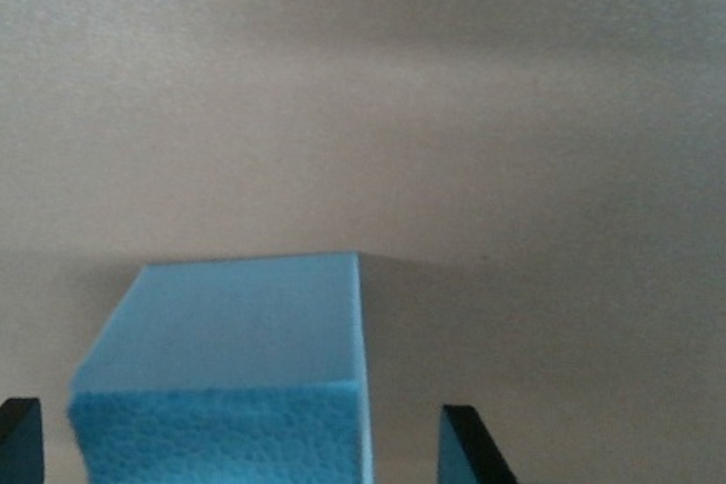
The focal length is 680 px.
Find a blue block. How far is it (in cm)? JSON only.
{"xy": [218, 406], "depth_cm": 12.3}
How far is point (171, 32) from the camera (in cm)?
16.2
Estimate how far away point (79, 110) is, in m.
0.169
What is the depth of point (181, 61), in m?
0.164
